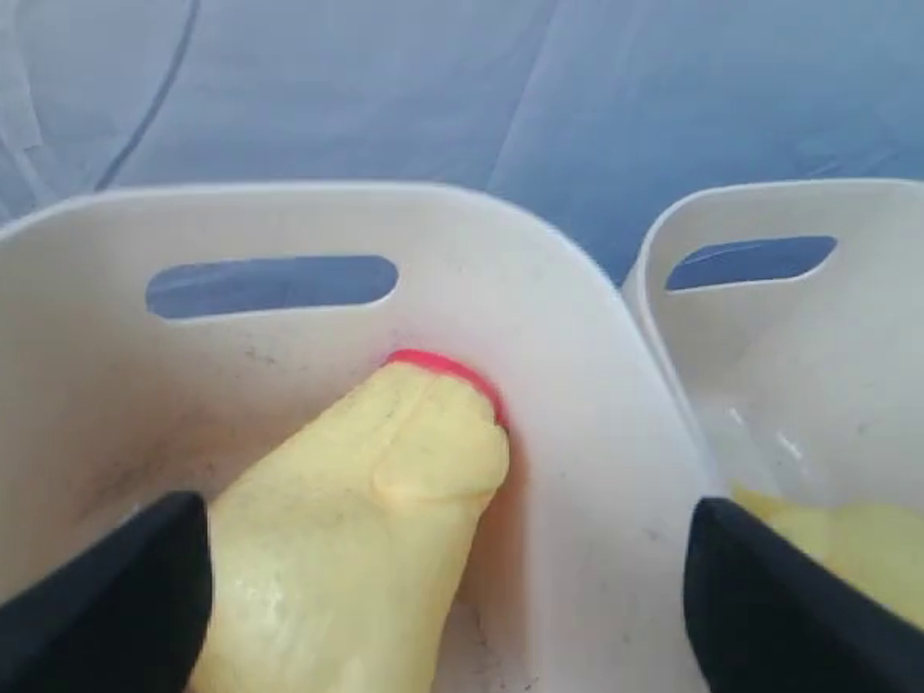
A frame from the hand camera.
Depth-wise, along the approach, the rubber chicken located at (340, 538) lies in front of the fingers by eight centimetres.
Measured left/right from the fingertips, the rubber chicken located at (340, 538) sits three centimetres to the left.
